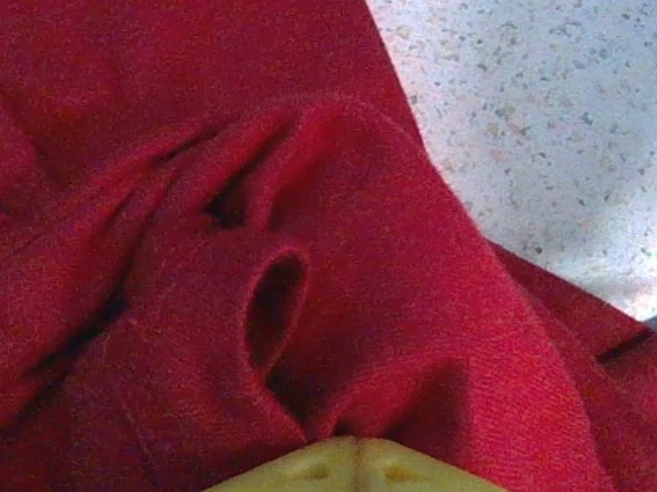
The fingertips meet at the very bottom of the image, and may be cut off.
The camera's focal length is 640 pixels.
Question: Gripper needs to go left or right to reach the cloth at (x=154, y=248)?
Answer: Left

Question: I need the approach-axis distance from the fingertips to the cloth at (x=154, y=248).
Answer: 0.028 metres

